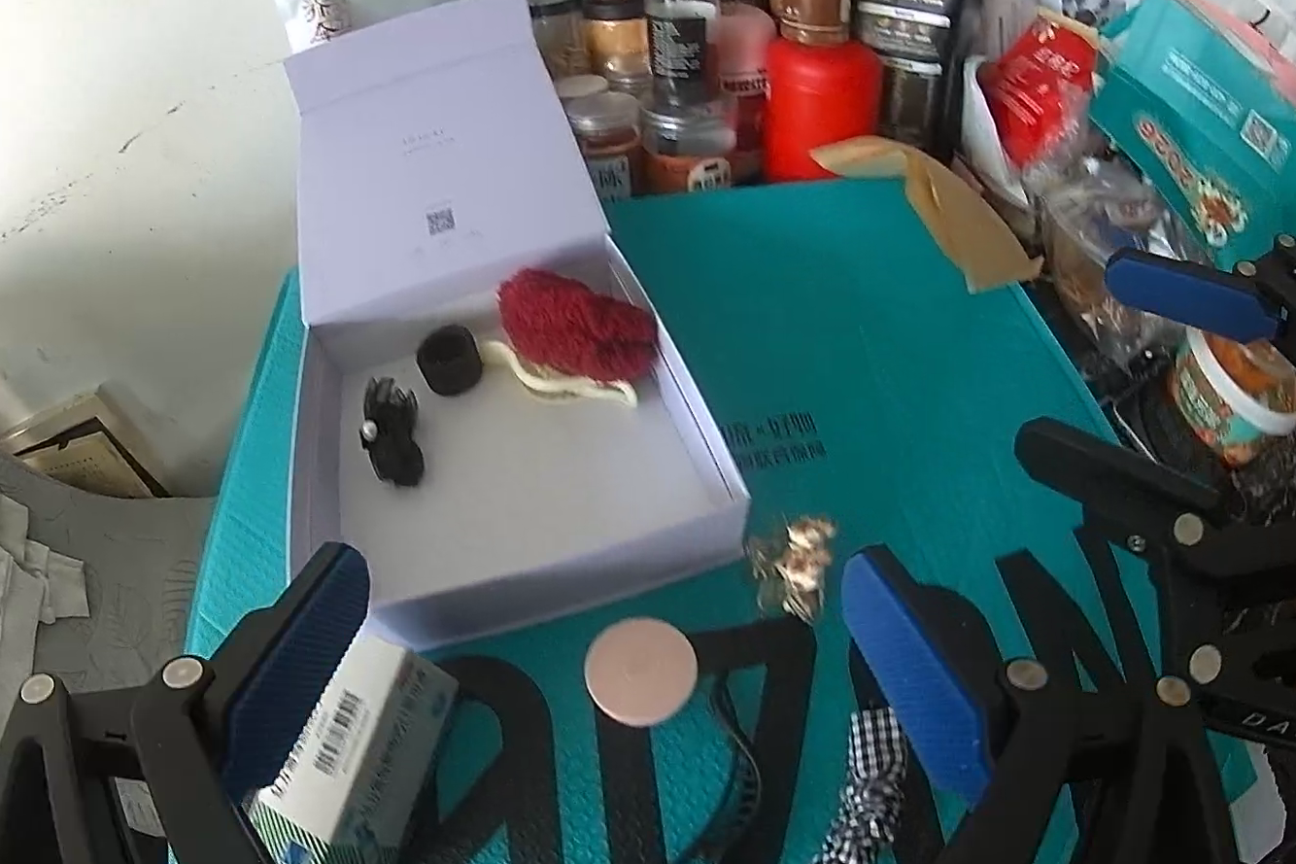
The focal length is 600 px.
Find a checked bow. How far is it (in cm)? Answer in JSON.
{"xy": [860, 822], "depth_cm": 18.0}
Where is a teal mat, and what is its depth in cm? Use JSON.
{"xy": [860, 346], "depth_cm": 39.3}
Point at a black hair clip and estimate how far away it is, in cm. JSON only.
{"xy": [393, 433], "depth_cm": 34.1}
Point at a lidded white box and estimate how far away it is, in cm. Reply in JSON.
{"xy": [520, 482], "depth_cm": 34.7}
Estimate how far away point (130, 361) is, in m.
0.615
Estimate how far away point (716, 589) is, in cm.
29.1
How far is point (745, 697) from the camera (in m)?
0.249
